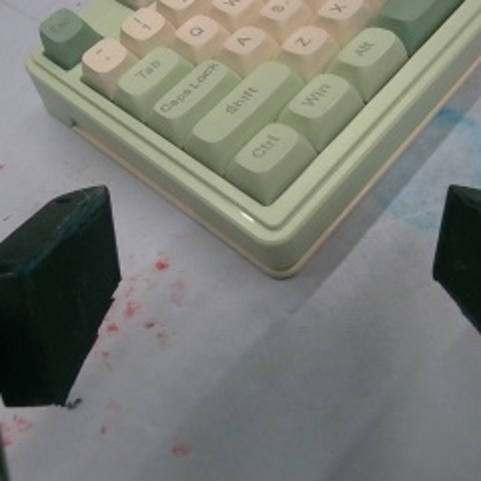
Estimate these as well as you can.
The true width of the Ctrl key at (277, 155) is 2.2 cm.
